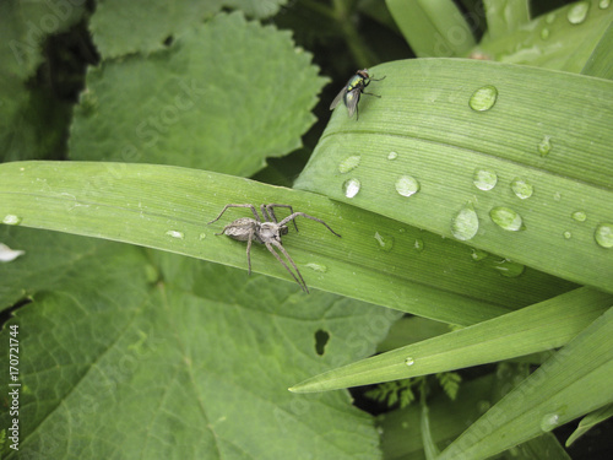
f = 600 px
the depth at the broad green leaf at pixel (201,99)? No need to be exact. Reply in plain English.
=> About 18 cm.
Which is nearest the camera out of the spot at (390,150) and the spot at (296,15)? Reply in plain English.
=> Pretty sure it's the spot at (390,150).
Say the depth of the spider at pixel (266,233). No need to be exact. Reply in plain English.
=> Its depth is about 14 cm.
How far does the spider at pixel (266,233) sit from the broad green leaf at pixel (201,99)? No need to be exact. Reply in plain English.
=> ~7 cm
What distance is the spot at (278,250) from the camera at? No need to be exact. Reply in plain English.
=> Looks like 14 cm.
